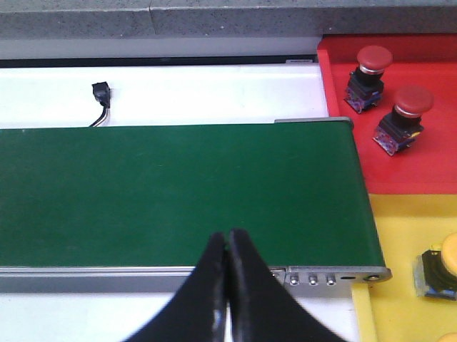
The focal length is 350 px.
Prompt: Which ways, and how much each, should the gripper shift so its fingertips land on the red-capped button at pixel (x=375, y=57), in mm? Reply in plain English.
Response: To touch the red-capped button at pixel (x=375, y=57), the robot must shift its gripper 162 millimeters right, 42 millimeters up and 317 millimeters forward.

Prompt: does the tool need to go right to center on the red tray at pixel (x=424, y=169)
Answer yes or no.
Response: yes

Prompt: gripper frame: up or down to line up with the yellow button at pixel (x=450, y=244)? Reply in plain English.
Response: In the gripper's own frame, pointing straight at the yellow button at pixel (x=450, y=244) requires the gripper to move down.

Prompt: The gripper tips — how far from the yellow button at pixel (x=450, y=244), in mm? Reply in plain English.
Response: The straight-line distance between the gripper tips and the yellow button at pixel (x=450, y=244) is 232 millimeters.

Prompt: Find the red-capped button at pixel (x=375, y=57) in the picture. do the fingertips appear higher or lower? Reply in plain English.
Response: In the picture, the fingertips appear lower than the red-capped button at pixel (x=375, y=57).

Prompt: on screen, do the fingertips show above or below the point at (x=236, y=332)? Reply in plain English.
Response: In the picture, the fingertips are above the point at (x=236, y=332).

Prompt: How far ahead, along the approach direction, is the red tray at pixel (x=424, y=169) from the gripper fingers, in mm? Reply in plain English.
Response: For the fingertips to be even with the red tray at pixel (x=424, y=169), the arm must advance 272 millimeters.

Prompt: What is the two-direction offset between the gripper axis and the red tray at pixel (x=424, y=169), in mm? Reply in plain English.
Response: The sideways and vertical offset from the gripper's axis to the red tray at pixel (x=424, y=169) is 216 millimeters right and 75 millimeters down.

